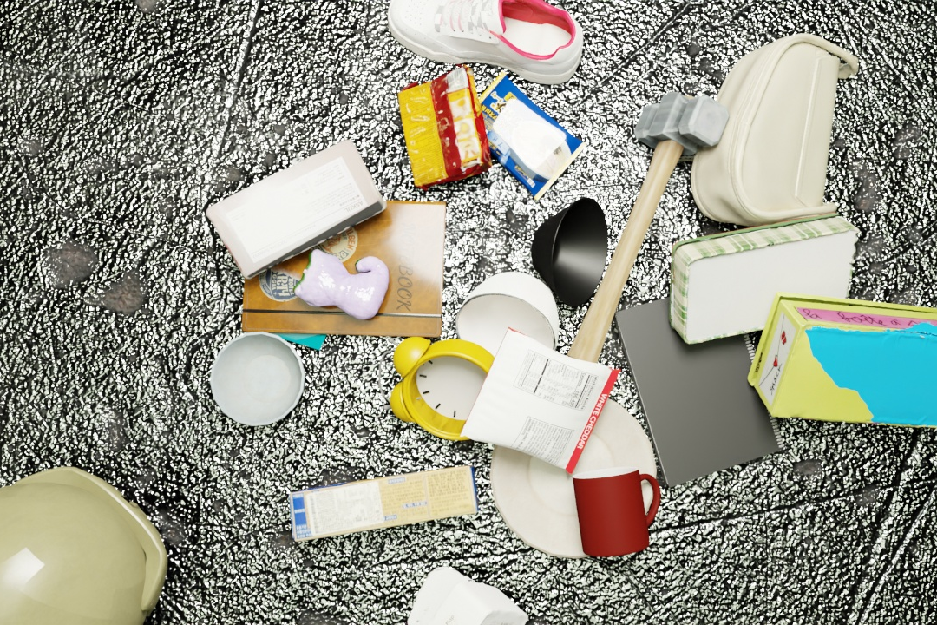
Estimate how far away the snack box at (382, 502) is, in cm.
90.2
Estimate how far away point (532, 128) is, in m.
0.94
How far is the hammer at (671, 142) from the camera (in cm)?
90.2
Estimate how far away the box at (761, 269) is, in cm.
88.5
